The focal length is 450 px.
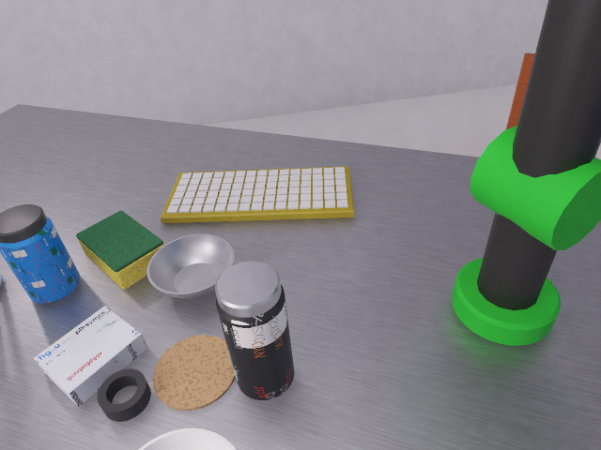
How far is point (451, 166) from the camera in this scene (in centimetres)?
78.4

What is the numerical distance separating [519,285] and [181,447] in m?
0.367

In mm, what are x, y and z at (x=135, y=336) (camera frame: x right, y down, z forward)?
(-185, 125, 506)

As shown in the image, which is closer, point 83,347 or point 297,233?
point 83,347

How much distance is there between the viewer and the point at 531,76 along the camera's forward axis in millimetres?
365

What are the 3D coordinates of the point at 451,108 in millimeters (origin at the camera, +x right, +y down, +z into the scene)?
(919, -713, 2744)

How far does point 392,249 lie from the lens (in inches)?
24.77

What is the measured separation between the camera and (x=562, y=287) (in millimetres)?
558

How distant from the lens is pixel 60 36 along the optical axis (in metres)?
2.350

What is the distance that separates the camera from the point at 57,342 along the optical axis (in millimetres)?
506

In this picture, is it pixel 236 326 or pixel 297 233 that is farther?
pixel 297 233

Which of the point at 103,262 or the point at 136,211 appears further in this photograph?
the point at 136,211

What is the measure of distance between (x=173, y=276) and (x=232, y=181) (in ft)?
0.711

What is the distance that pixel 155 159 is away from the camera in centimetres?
86.6

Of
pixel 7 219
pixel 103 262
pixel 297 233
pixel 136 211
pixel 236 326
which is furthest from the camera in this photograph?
pixel 136 211

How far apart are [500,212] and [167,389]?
1.265 feet

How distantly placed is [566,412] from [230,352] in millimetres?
330

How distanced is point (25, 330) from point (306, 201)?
41.6 centimetres

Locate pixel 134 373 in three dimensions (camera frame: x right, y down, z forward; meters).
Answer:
(-0.176, 0.158, 0.478)

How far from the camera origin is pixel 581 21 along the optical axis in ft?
1.014

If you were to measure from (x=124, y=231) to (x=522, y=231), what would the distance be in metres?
0.505

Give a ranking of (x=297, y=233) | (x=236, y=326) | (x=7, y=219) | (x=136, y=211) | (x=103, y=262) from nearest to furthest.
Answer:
(x=236, y=326), (x=7, y=219), (x=103, y=262), (x=297, y=233), (x=136, y=211)

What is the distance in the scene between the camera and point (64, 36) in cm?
235.3
